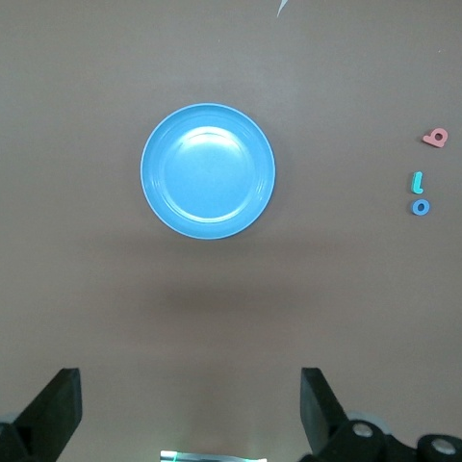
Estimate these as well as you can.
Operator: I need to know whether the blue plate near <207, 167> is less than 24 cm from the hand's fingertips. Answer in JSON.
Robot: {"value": false}
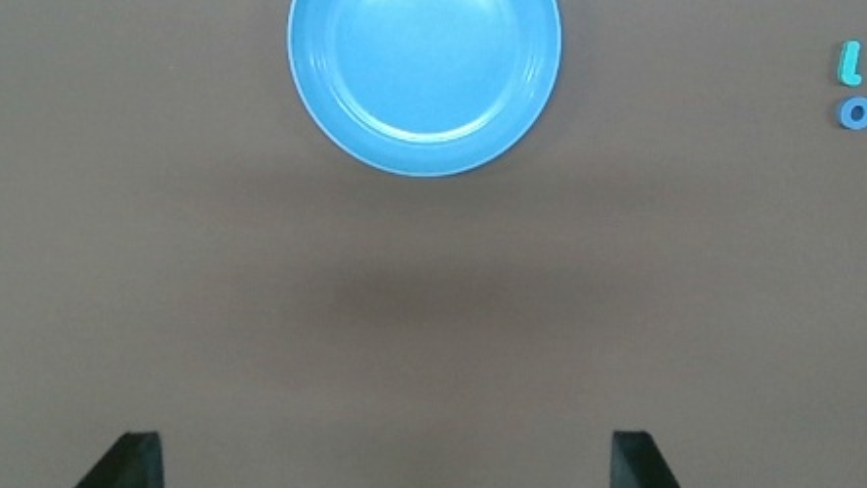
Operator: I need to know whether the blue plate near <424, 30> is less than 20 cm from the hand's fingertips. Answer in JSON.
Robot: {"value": false}
